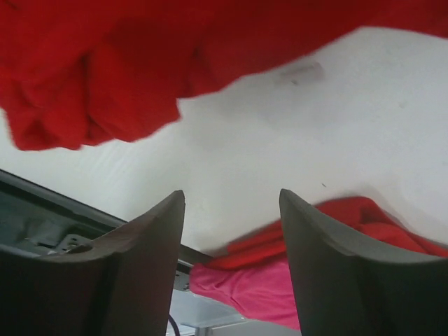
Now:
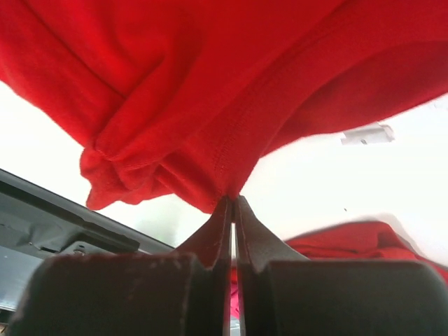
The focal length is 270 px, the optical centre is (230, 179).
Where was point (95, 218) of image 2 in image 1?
[85, 211]
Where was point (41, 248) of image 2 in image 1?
[38, 243]
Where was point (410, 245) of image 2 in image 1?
[399, 221]
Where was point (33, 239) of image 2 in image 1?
[28, 234]
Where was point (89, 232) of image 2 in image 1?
[80, 225]
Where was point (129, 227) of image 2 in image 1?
[118, 218]
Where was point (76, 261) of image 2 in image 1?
on the gripper
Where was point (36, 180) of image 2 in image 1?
[22, 173]
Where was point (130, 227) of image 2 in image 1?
[119, 218]
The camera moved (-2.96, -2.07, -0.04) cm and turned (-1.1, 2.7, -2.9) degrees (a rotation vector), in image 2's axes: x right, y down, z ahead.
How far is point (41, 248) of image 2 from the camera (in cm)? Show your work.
In image 1: (38, 243)
Lens distortion: too large to triangulate
Estimated depth: about 31.2 cm
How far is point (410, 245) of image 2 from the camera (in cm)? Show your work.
In image 1: (399, 221)
Lens distortion: small
Without the rotation = (399, 221) rotated by (1.1, -2.7, 2.9) degrees = (379, 223)
Disparity in x = 379 - 410 = -31 px
Pixels from centre = 379 - 230 = 149 px
Depth = (focal length * move right - pixels from centre * move ahead) / disparity = (270 * (-2.96) - 149 * (-0.04)) / (-31) = (-799.2 - (-5.96)) / (-31) = -793.24 / (-31) = 25.6 cm
